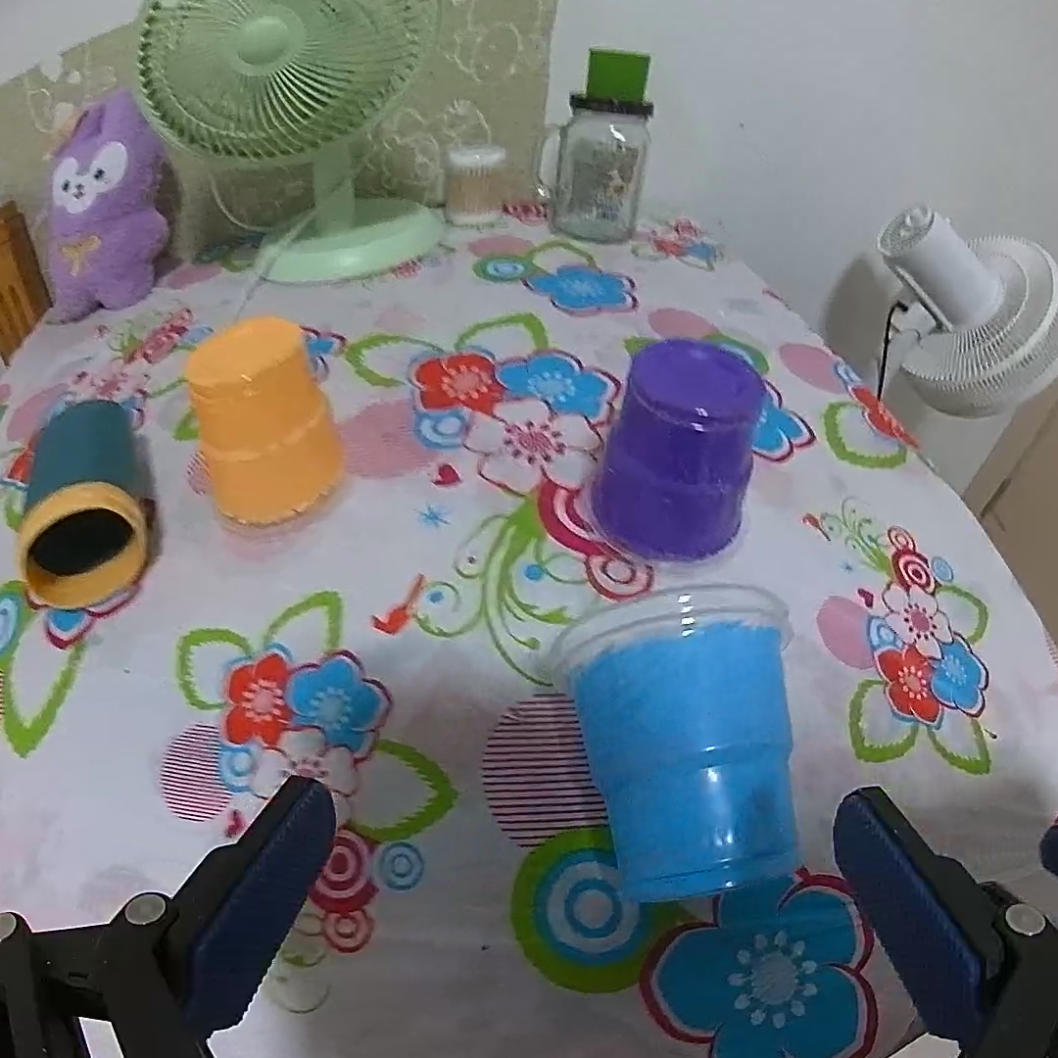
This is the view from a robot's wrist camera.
Does the small container at <668, 494> measure wider than 9 cm across? (yes/no) Answer: No
Tell me how wide the blue plastic cup at <673, 679> is. Answer: ~6 cm
depth of the blue plastic cup at <673, 679> Answer: ~16 cm
What is the true 3D distance from the blue plastic cup at <673, 679> to the orange cup at <270, 449>? Answer: ~18 cm
Find the depth of the small container at <668, 494>. Answer: ~23 cm
